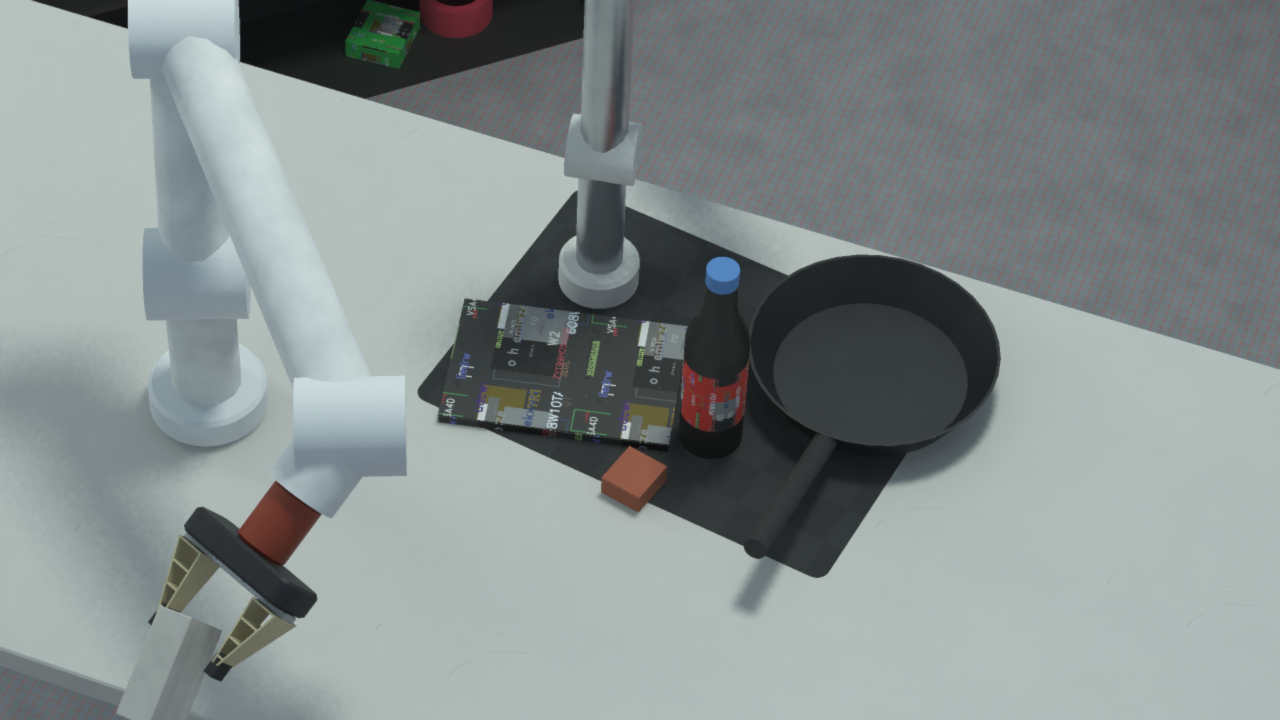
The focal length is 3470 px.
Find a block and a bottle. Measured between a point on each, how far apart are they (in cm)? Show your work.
Block: at (633, 479), depth ≈ 319.7 cm
Bottle: at (715, 367), depth ≈ 314.5 cm
Difference in the image plane ≈ 12.7 cm
Depth difference = 319.7 − 314.5 = 5.2 cm
Straight-line distance = √(difference in the image plane² + depth difference²) = √(12.7² + 5.2²) = 13.7 cm
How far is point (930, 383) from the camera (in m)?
3.310
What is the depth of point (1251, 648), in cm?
312.3
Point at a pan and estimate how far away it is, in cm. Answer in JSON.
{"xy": [867, 364], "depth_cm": 332.3}
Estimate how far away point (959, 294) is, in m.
3.337
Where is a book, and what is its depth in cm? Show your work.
Pixel: (564, 375)
Edge pixels: (450, 359), (678, 389)
Apparent span = √((678 − 450)² + (389 − 359)²) = 230 px
Physical span ≈ 21.9 cm
Depth = focal length × physical span ÷ apparent span = 3470 × 21.9 ÷ 230 = 330.4 cm
